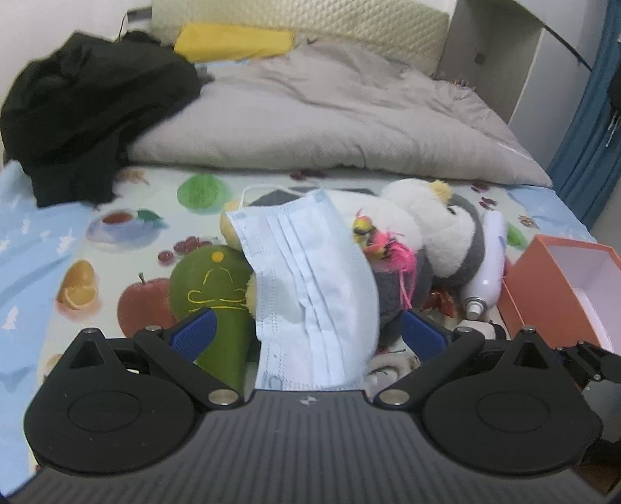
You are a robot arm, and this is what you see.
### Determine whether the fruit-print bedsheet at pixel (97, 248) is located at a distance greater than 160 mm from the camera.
Yes

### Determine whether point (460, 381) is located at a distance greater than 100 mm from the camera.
No

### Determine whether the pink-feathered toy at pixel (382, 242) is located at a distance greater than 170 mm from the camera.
Yes

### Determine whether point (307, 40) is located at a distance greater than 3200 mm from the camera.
No

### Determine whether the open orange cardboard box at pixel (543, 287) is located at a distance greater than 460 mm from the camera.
No

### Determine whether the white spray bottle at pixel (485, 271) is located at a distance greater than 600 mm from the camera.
No

